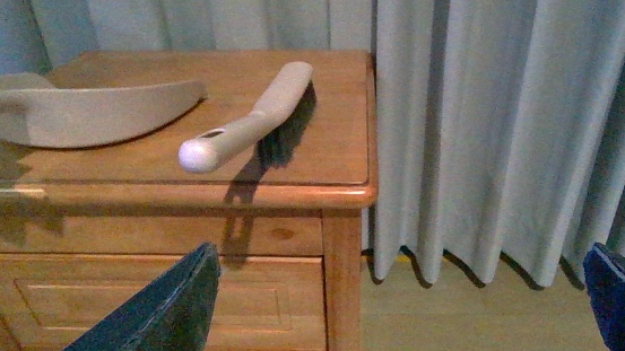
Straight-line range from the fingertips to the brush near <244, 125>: 286 millimeters.
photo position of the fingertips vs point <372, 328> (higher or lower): Higher.
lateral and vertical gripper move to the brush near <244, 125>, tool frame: 103 millimeters left, 89 millimeters down.
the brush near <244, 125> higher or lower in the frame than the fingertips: Higher.
